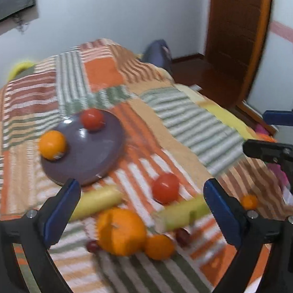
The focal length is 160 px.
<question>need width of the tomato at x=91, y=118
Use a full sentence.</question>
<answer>A grasp on the tomato at x=91, y=118 requires a jaw opening of about 49 mm.</answer>
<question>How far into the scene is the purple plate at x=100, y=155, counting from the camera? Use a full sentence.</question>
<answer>From the lens, the purple plate at x=100, y=155 is about 301 mm away.</answer>
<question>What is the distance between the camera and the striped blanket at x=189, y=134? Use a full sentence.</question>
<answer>The distance between the lens and the striped blanket at x=189, y=134 is 325 mm.</answer>
